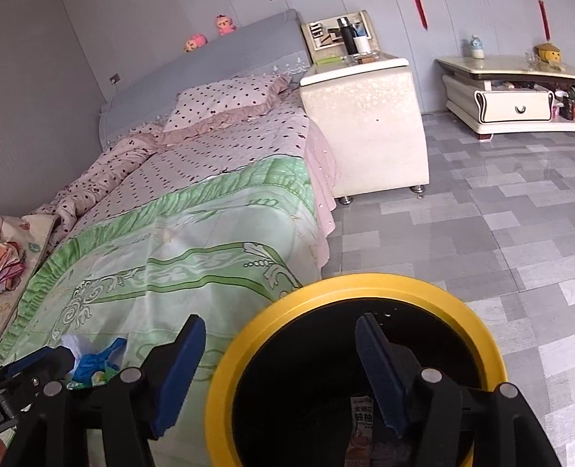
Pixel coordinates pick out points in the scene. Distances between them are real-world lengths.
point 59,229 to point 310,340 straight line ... 55.4 inches
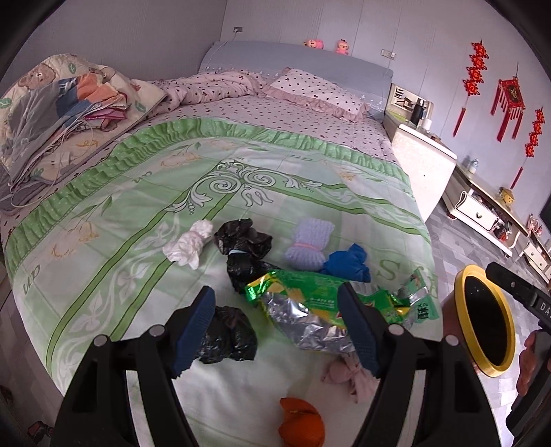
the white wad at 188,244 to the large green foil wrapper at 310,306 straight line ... 7.2 inches
